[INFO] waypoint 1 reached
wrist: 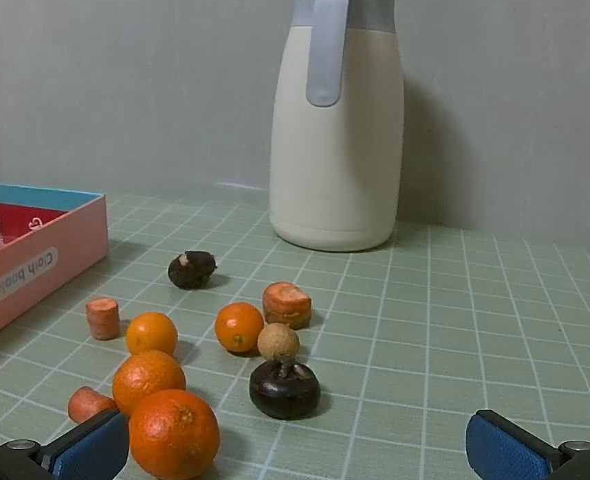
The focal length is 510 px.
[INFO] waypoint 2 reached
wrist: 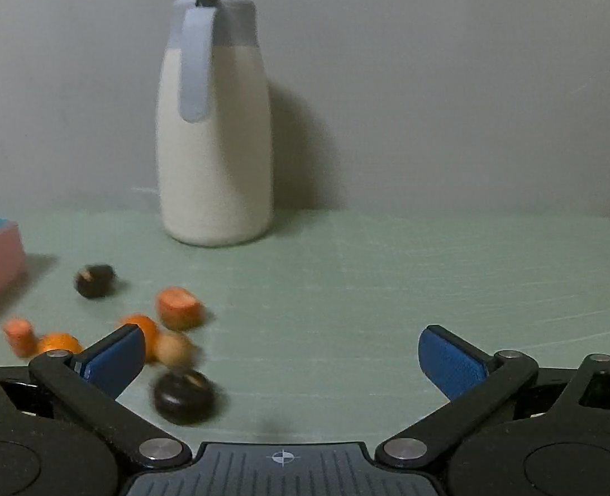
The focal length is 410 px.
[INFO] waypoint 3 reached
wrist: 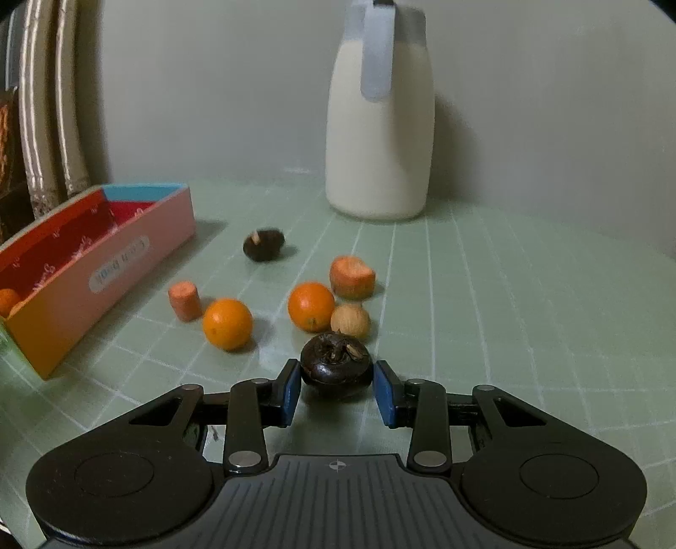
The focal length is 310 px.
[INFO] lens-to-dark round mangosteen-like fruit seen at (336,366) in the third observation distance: 135 mm
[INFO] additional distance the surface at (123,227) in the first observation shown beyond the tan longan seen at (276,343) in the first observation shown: 242 mm
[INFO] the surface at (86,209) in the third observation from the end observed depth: 418 mm
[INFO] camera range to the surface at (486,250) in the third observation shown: 317 mm
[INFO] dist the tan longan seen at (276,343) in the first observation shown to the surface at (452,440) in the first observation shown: 117 mm
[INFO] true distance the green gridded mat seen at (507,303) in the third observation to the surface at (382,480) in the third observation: 236 mm
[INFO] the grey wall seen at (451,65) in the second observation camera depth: 509 mm
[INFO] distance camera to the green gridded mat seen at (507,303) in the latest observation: 241 mm
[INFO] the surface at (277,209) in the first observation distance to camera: 508 mm
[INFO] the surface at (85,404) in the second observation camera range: 67 mm
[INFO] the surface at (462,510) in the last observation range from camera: 41 mm
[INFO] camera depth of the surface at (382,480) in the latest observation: 52 mm
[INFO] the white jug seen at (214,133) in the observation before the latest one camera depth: 388 mm
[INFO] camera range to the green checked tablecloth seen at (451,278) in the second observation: 397 mm
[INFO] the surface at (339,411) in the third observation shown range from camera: 162 mm
